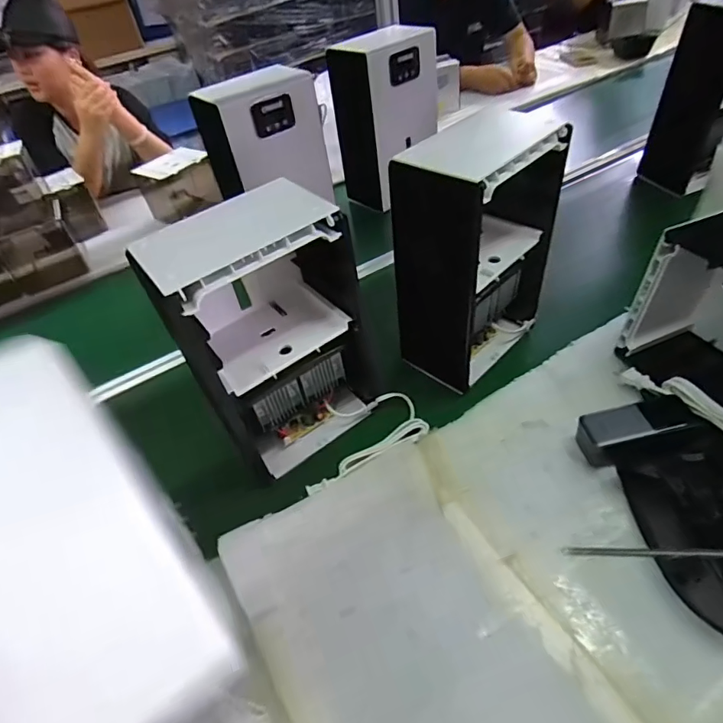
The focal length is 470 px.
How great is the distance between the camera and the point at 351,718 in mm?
462

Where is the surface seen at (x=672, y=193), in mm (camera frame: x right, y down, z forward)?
(804, -433, 1216)

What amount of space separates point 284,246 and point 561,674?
50.7 cm

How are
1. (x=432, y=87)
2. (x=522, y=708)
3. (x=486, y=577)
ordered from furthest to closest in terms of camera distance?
(x=432, y=87) → (x=486, y=577) → (x=522, y=708)

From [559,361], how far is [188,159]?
1.092 m

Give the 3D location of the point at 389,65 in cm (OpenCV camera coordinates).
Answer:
(6.0, -63.4, 100.9)

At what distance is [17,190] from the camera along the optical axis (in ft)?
3.863

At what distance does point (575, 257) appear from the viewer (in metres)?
1.426

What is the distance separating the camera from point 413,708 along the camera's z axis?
468 mm

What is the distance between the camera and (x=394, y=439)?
0.689 meters

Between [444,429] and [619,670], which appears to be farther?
[444,429]

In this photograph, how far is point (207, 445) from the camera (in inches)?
28.05

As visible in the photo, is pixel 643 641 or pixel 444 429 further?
pixel 444 429

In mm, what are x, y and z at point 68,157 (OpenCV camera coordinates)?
(-904, -630, 1451)

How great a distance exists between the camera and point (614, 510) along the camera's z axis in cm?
58.1

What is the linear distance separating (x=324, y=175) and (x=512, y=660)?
959mm

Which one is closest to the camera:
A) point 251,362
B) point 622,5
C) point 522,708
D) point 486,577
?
point 522,708

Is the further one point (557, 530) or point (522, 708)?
point (557, 530)

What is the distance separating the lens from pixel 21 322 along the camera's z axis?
1174mm

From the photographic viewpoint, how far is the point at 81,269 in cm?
120.3

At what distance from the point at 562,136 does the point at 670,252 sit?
0.209 m

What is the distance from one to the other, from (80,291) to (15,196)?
0.276m

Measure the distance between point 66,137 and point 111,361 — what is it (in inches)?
29.16
